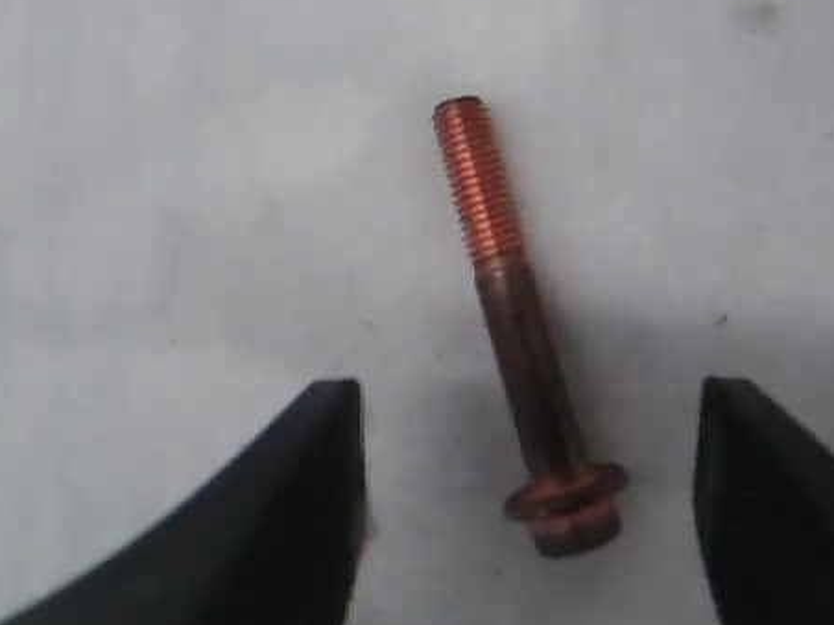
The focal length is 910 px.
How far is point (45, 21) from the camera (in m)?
0.15
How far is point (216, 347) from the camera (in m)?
0.15
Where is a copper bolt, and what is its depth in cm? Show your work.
Pixel: (517, 319)
Edges: (499, 140), (577, 551)
Apparent size = √((577 - 499)² + (551 - 140)²) = 418 px
True size ≈ 6.9 cm
Distance from the camera = focal length · true size / apparent size = 910 · 6.9 / 418 = 15.0 cm
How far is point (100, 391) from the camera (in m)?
0.15
